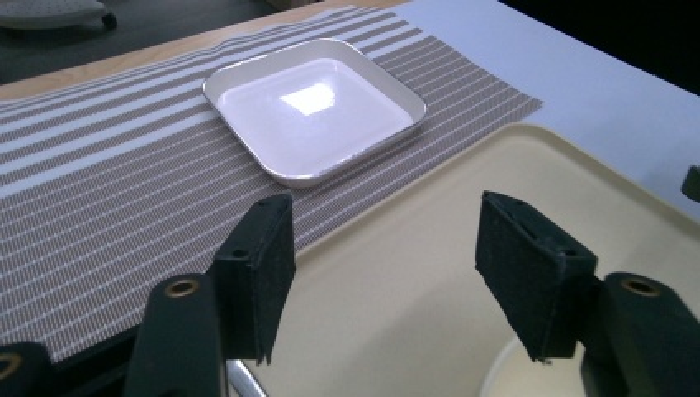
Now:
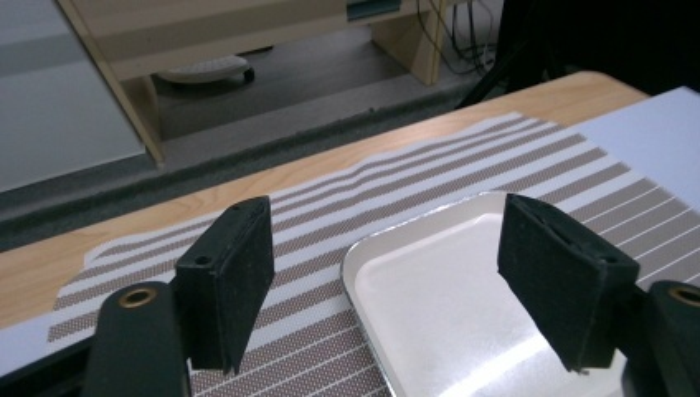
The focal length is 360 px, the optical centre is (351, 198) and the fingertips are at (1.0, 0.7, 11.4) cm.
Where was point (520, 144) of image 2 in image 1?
[349, 19]
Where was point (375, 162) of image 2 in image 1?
[235, 39]
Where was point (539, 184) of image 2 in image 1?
[360, 41]
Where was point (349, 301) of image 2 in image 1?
[217, 112]
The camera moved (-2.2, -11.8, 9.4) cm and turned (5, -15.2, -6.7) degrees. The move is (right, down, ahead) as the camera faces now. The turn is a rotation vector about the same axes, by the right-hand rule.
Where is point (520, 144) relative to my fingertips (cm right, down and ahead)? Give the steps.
Same point in image 1: (349, 19)
Lens distortion: small
Without the rotation = (349, 19) rotated by (-5, 15.2, 6.7) degrees = (464, 57)
Parallax in y = 57 − 144 = -87 px
Pixels from centre = 57 − 198 = -141 px
Depth = (focal length × move down − pixels from centre × move ahead) ÷ parallax = (360 × (-11.8) − (-141) × 9.4) ÷ (-87) = (-4248 − (-1325.4)) ÷ (-87) = -2922.6 ÷ (-87) = 33.6 cm
Right of the camera ≈ 16.0 cm
Down from the camera ≈ -5.0 cm
Offset = (right, down, depth) − fingertips = (16.0, -5.0, 33.6) − (1.0, 0.7, 11.4) = (15.0, -5.7, 22.2) cm
If I closed now, would that point be between the fingertips? no
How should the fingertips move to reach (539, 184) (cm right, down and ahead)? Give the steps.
Same point in image 1: (360, 41)
Lens distortion: small
Without the rotation = (360, 41) rotated by (-5, 15.2, 6.7) degrees = (474, 78)
Parallax in y = 78 − 184 = -106 px
Pixels from centre = 78 − 198 = -120 px
Depth = (focal length × move down − pixels from centre × move ahead) ÷ parallax = (360 × (-11.8) − (-120) × 9.4) ÷ (-106) = (-4248 − (-1128)) ÷ (-106) = -3120 ÷ (-106) = 29.4 cm
Right of the camera ≈ 15.5 cm
Down from the camera ≈ -1.1 cm
Offset = (right, down, depth) − fingertips = (15.5, -1.1, 29.4) − (1.0, 0.7, 11.4) = (14.5, -1.8, 18.0) cm
If I closed now, would that point be between the fingertips? no
